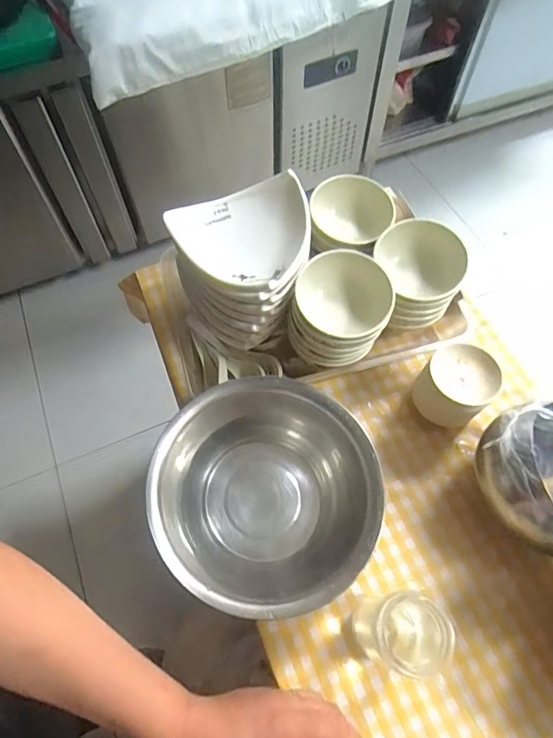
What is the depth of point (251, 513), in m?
0.551
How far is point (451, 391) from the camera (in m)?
0.600
